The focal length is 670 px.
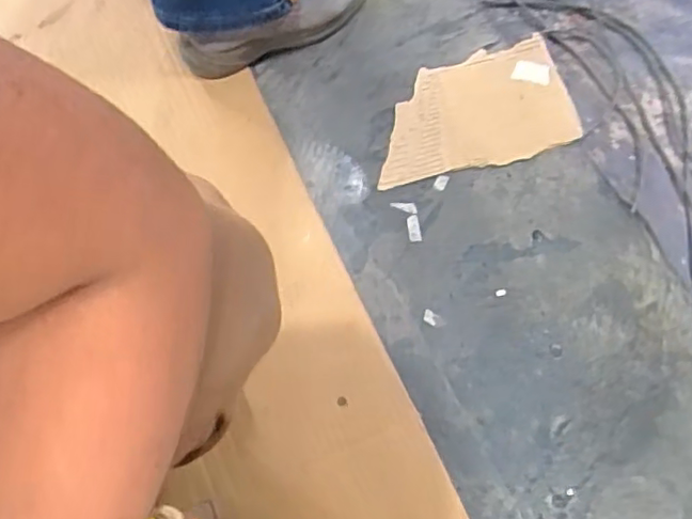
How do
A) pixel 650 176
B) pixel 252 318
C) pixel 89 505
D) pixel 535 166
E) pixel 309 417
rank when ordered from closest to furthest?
pixel 89 505 → pixel 252 318 → pixel 309 417 → pixel 535 166 → pixel 650 176

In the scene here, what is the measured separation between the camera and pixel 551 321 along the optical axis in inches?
25.98

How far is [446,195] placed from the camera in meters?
0.717

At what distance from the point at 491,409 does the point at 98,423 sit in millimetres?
485

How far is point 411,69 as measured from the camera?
30.39 inches

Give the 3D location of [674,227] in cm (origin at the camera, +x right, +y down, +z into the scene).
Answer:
(61.8, -5.9, 126.2)

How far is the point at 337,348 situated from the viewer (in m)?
0.653

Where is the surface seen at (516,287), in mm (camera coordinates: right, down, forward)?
(172, 29, 677)

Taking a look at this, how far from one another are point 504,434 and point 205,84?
0.498 m

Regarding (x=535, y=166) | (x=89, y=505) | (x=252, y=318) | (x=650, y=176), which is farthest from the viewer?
(x=650, y=176)

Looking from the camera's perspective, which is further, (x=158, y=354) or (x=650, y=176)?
(x=650, y=176)

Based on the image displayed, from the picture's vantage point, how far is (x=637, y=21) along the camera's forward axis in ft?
4.605

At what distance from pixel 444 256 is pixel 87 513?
20.77 inches

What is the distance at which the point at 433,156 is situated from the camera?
72.8 centimetres

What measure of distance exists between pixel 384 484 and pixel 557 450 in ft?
0.546

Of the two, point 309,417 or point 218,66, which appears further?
point 218,66

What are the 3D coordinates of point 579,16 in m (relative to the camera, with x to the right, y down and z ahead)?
(0.488, -0.508, 1.403)

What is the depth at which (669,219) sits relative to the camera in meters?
1.263

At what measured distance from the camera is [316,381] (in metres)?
0.645

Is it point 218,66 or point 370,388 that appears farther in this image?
point 218,66

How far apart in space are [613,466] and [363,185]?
1.214ft

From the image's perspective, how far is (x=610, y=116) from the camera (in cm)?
132.8
